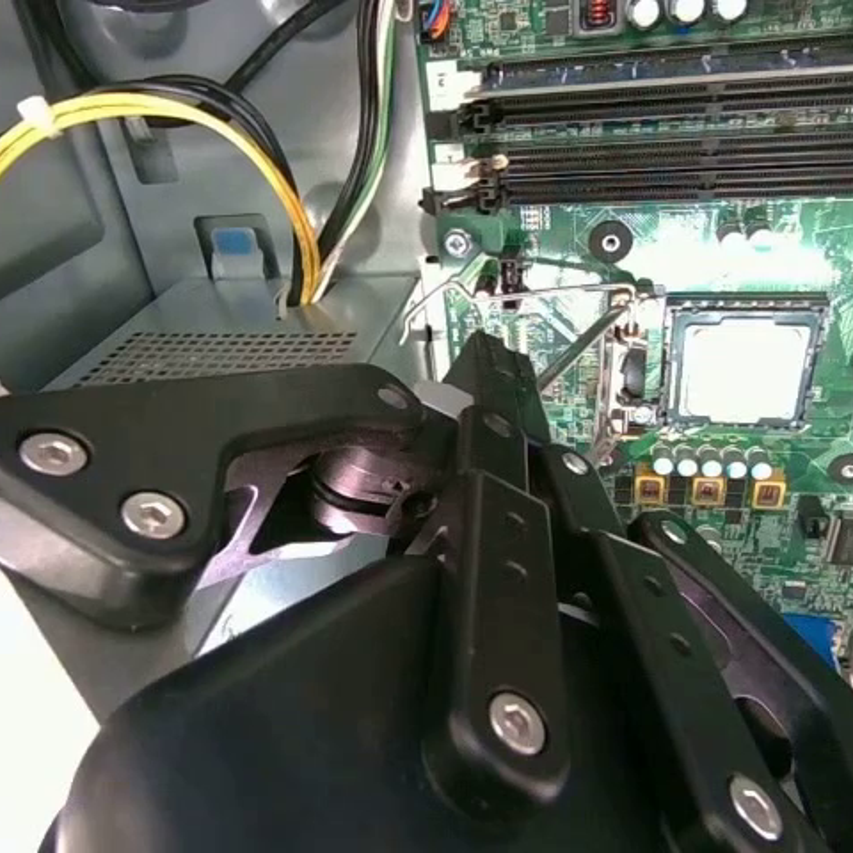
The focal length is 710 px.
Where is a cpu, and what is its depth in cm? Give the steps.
Pixel: (745, 365)
Endpoints: (667, 366), (813, 366)
Size in the image = 813 − 667 = 146 px
Real size ≈ 4.0 cm
Depth = focal length × real size / size in the image = 710 × 4.0 / 146 = 19.5 cm
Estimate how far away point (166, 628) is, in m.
0.074
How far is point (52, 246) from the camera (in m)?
0.207
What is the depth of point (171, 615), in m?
0.074
